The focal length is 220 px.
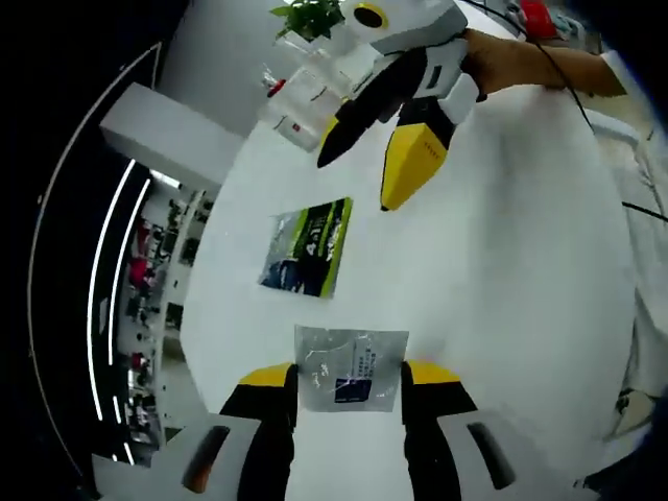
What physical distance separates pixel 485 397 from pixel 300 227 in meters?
0.234

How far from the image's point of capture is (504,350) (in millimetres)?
115

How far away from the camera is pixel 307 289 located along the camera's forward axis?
200mm

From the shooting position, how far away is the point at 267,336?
0.198 m

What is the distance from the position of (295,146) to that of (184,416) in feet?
1.529

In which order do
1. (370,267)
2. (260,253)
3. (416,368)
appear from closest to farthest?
1. (416,368)
2. (370,267)
3. (260,253)

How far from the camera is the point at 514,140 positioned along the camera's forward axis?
0.166 m

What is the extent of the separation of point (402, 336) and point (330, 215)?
14.9 centimetres

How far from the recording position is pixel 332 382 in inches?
4.22

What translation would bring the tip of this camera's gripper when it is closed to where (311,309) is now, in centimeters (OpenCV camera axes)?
(-2.6, -0.9, 6.6)

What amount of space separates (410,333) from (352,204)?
0.447 ft

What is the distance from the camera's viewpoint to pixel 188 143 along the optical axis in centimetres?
193.3

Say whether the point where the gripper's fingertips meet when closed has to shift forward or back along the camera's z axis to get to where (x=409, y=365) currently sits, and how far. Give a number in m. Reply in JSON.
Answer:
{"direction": "back", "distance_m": 0.025}

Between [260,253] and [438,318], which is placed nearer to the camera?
[438,318]

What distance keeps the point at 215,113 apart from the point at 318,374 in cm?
319.7

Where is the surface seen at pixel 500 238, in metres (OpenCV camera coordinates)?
(0.127, -0.019, 0.145)

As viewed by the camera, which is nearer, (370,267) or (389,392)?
(389,392)

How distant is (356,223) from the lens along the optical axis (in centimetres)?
20.7

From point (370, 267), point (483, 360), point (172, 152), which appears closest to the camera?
point (483, 360)

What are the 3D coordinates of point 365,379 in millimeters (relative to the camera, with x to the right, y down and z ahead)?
(12, 64, 109)

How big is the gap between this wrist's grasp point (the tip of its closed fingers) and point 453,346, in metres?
0.080

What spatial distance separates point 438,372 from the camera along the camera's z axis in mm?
87

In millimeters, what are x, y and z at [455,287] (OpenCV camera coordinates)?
(83, 19, 148)

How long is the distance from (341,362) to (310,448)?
11.3cm

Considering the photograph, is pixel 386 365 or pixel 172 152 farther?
pixel 172 152

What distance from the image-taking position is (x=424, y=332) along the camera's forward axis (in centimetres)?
14.6

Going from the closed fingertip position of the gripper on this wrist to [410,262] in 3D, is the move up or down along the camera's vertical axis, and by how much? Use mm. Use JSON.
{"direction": "up", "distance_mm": 50}
